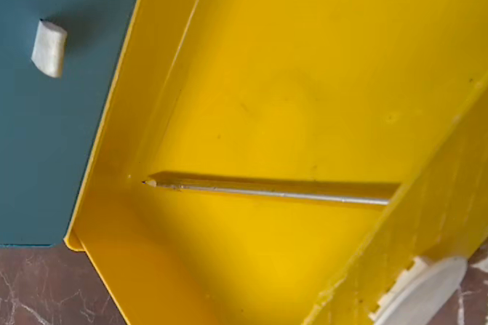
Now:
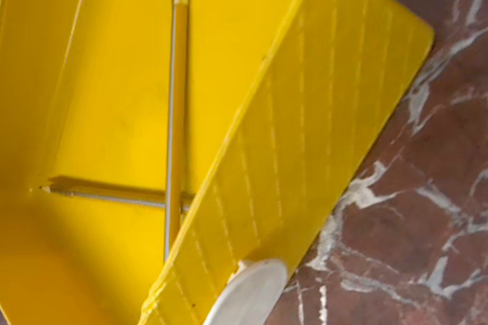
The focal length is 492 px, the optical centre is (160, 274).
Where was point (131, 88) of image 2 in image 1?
[259, 73]
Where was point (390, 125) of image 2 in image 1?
out of view
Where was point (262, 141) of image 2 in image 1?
out of view
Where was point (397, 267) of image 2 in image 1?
out of view
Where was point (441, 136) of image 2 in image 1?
out of view
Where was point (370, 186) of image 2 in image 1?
out of view
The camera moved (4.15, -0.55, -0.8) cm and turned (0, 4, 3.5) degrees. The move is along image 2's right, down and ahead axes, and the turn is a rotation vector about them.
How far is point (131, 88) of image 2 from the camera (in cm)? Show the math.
Same point in image 1: (259, 73)
Lens distortion: small, but non-square pixels can throw off triangulation
Depth by eye ≈ 25.6 cm
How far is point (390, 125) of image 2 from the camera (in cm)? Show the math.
Same point in image 1: out of view, so can't triangulate
Depth by eye ≈ 16.2 cm
